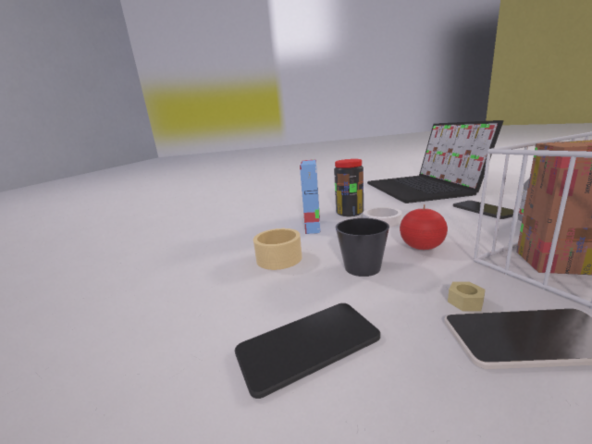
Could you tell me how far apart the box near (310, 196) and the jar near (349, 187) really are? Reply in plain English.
Close to 14.6 centimetres.

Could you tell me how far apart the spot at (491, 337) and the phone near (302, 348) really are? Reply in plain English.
Close to 20.6 centimetres.

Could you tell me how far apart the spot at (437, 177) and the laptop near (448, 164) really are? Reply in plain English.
Close to 6.7 centimetres.

